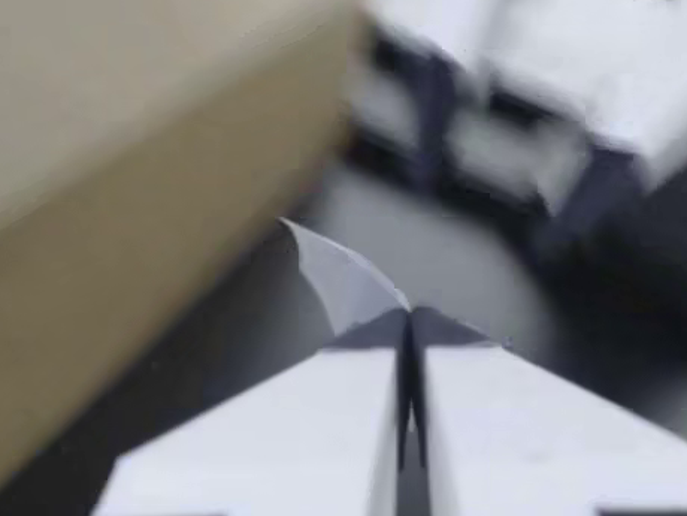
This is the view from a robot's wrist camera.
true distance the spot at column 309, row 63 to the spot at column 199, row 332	0.17 metres.
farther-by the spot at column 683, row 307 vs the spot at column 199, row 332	0.10 metres.
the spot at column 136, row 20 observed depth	0.43 metres.
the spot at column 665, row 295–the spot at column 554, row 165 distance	0.13 metres.
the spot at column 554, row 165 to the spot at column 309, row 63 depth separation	0.10 metres.
